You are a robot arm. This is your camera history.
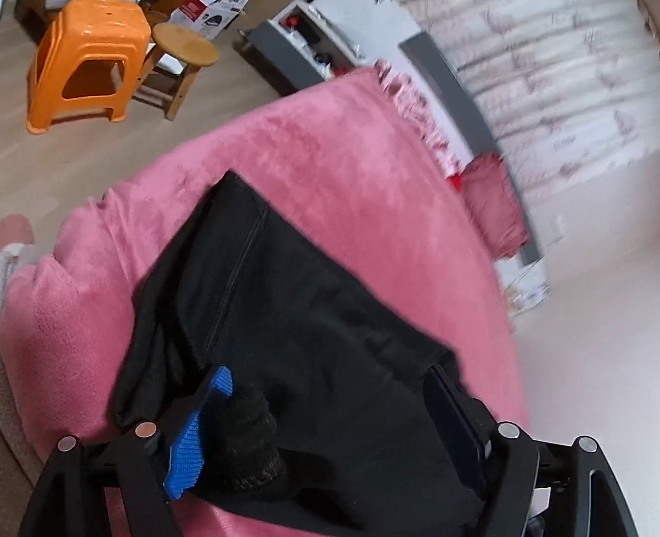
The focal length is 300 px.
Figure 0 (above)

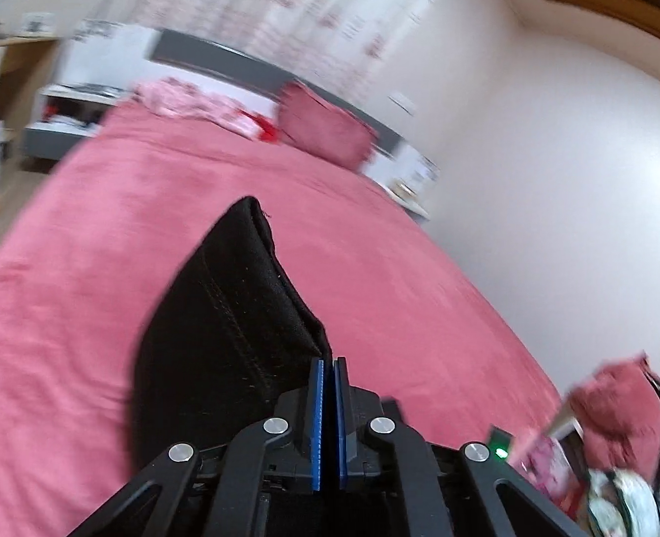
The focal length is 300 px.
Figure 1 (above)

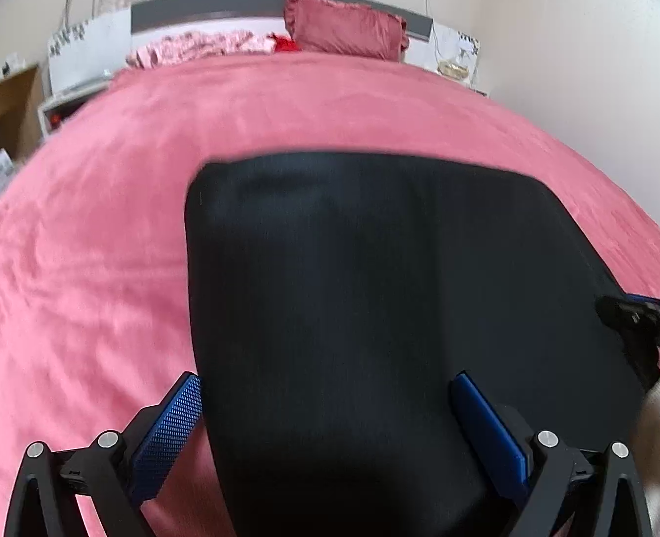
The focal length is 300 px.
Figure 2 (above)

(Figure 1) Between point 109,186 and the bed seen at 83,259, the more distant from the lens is point 109,186.
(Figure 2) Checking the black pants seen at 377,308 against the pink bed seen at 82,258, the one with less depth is the black pants.
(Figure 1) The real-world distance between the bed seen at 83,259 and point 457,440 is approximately 0.69 meters.
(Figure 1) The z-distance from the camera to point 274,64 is 1.48 meters.
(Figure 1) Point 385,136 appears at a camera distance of 2.03 meters.
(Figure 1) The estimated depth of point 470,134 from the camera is 2.14 meters.
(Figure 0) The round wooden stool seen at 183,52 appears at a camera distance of 0.60 meters.
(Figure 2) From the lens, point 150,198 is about 0.20 meters away.
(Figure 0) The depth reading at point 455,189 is 1.57 meters.
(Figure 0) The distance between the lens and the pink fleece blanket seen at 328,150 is 0.40 meters.
